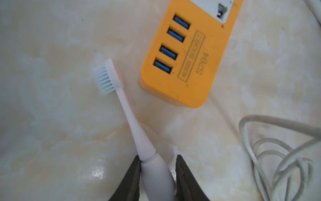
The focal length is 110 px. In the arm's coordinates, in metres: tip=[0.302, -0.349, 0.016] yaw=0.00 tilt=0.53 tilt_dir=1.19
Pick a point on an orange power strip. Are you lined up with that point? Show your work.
Orange power strip: at (200, 69)
Where the gripper would land: (159, 161)
Gap right in the picture: about 0.023 m
Gap up in the picture: about 0.068 m
Picture right, in the arm's axes = (cos(yaw), sin(yaw)) = (cos(0.00), sin(0.00)) = (1.000, 0.000)
Picture up, in the arm's axes = (-sin(yaw), cos(yaw)) = (0.000, 1.000)
Move = gap right * picture right + gap up * picture up = 0.023 * (1.000, 0.000) + 0.068 * (0.000, 1.000) = (0.023, 0.068) m
New position = tip + move = (0.302, -0.349) + (0.023, 0.068) = (0.325, -0.281) m
Length of the move = sqrt(0.023^2 + 0.068^2) = 0.072 m
Lined up (within 0.02 m)? 0.072 >= 0.02, so no
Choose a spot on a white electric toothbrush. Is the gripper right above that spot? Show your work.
White electric toothbrush: at (132, 125)
Where the gripper would land: (159, 161)
Gap right in the picture: about -0.022 m
Gap up in the picture: about 0.031 m
Picture right, in the arm's axes = (cos(yaw), sin(yaw)) = (cos(0.00), sin(0.00)) = (1.000, 0.000)
Picture up, in the arm's axes = (-sin(yaw), cos(yaw)) = (0.000, 1.000)
Move = gap right * picture right + gap up * picture up = -0.022 * (1.000, 0.000) + 0.031 * (0.000, 1.000) = (-0.022, 0.031) m
New position = tip + move = (0.302, -0.349) + (-0.022, 0.031) = (0.280, -0.318) m
Length of the move = sqrt((-0.022)^2 + 0.031^2) = 0.038 m
Lined up (within 0.02 m)? 0.038 >= 0.02, so no
